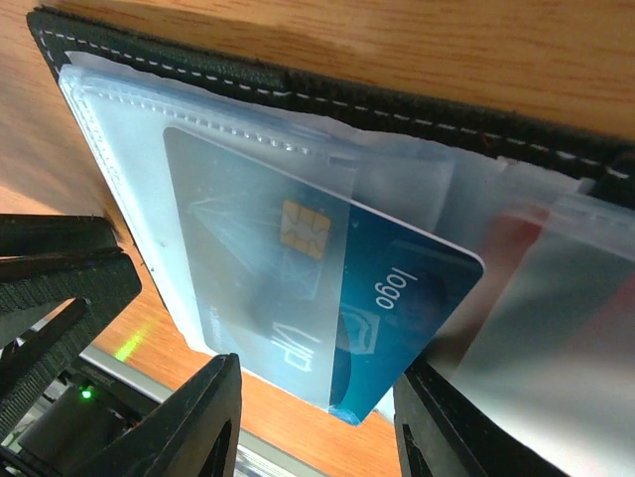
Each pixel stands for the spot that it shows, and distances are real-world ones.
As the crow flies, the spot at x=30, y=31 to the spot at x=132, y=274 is 6.2 cm.
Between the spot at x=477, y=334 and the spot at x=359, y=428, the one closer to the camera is the spot at x=477, y=334.
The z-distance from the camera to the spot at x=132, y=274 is 11.1 cm.
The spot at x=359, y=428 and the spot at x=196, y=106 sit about 13.2 cm from each other.
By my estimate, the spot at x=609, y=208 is 4.8 cm from the camera.
